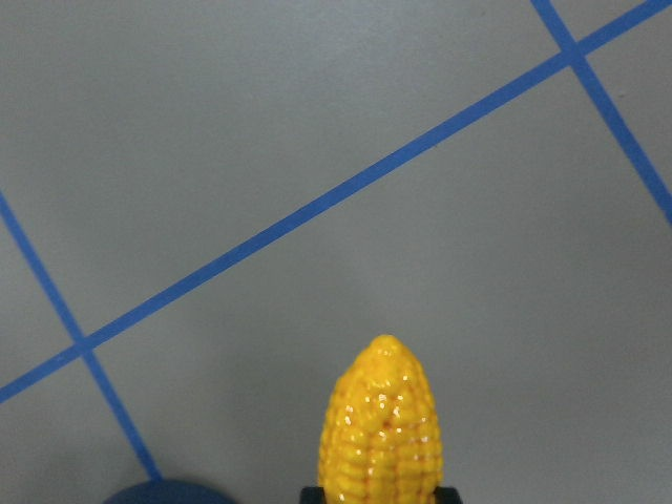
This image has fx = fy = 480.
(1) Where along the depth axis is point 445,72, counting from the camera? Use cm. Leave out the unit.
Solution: 31.4
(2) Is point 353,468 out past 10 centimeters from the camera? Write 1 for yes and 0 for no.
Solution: 1
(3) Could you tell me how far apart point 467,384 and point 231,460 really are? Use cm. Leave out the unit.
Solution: 17.3
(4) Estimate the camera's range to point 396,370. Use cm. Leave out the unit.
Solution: 15.7
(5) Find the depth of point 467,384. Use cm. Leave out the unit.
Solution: 31.8
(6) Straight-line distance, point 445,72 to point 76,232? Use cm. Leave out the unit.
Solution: 28.3
